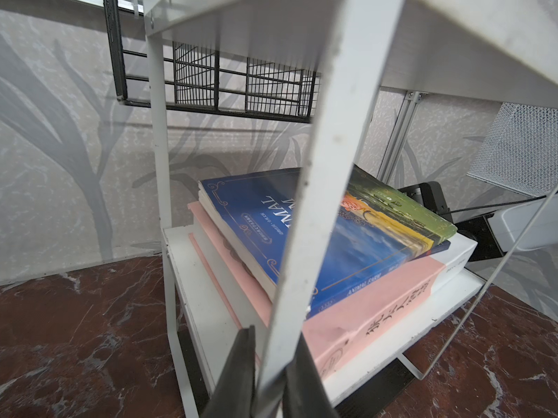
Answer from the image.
Point 413,229 — depth? Reply in plain English. -> About 0.219 meters from the camera.
which one is more distant point 512,241 or the books at 259,222
Reply in plain English. -> Looks like point 512,241.
In terms of depth, which comes first from the camera: point 99,279 or point 34,383? Reply in plain English. -> Point 34,383, it seems.
Straight-line distance, point 413,229 to point 99,279? Reply in plain English. -> Close to 0.474 meters.
Point 404,262 is less than 0.1 meters from camera, true? -> No.
